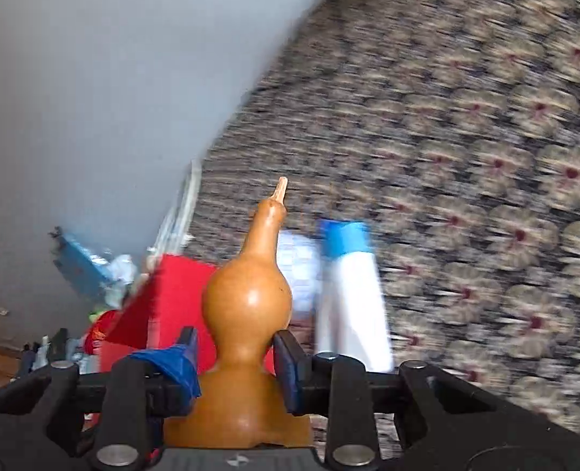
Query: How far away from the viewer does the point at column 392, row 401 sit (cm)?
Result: 8.6cm
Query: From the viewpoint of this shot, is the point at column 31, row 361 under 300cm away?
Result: yes
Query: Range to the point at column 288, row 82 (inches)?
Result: 21.4in
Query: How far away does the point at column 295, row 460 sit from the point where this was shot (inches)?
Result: 2.3in
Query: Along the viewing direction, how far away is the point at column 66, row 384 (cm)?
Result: 7.0cm
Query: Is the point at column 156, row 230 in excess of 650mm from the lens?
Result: yes
